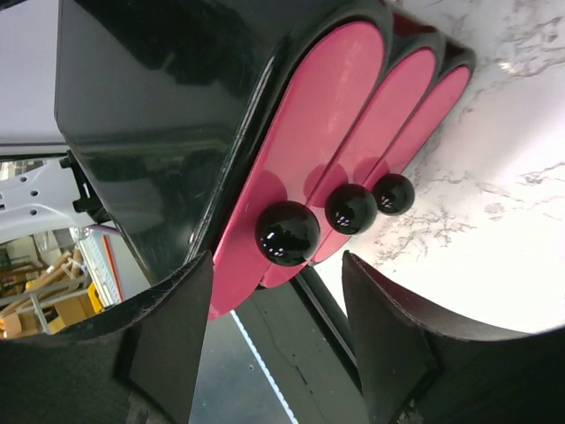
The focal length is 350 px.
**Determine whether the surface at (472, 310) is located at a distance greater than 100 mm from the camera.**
Yes

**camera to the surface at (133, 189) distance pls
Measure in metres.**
Close to 0.192 m.

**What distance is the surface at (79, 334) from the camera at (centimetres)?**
Somewhere near 6.9 cm.

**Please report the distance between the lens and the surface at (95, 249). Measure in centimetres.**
Around 74.6 cm.

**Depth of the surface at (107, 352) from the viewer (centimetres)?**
Depth: 6.0 cm.

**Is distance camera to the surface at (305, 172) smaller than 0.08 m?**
No

